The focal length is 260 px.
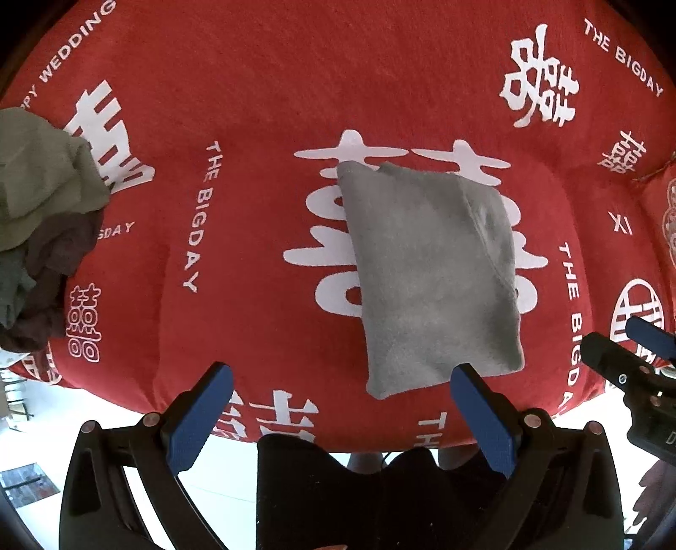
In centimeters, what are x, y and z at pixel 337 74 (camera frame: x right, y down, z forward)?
(-0.4, -30.5, 28.1)

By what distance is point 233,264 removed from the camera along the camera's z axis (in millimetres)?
367

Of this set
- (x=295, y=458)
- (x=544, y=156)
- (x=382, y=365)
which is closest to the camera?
(x=382, y=365)

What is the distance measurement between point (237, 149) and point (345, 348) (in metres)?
0.402

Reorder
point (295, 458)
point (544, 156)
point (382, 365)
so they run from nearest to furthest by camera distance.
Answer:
point (382, 365) → point (295, 458) → point (544, 156)

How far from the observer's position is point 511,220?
13.58 inches

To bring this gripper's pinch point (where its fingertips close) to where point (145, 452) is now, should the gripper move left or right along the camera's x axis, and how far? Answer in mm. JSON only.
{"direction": "left", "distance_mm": 59}

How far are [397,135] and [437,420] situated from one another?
1.494 feet

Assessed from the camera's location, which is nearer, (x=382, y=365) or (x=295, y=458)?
(x=382, y=365)

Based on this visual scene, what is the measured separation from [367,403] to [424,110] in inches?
17.71

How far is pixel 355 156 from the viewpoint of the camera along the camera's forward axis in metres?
0.393

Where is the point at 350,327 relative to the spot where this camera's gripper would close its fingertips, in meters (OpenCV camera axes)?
(0.014, 0.016, 0.202)

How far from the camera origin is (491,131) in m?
0.347

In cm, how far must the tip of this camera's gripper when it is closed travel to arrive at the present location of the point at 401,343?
14.8

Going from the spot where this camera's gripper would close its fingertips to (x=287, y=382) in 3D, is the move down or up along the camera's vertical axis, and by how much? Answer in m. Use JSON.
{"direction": "down", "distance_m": 0.092}

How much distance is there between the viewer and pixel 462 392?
0.099 meters

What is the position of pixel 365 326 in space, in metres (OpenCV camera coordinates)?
(0.027, 0.041, 0.275)

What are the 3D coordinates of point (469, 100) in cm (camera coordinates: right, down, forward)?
(20.4, -29.7, 29.6)

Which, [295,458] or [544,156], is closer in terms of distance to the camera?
[295,458]

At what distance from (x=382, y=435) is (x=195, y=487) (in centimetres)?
126.4

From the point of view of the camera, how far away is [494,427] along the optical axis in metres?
0.069

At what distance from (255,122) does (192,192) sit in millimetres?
182

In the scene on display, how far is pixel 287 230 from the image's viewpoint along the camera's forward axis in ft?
1.208

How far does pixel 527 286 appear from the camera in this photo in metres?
0.320

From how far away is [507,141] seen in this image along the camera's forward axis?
1.172 ft

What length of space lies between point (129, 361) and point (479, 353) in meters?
0.580

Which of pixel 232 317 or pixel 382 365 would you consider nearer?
pixel 382 365
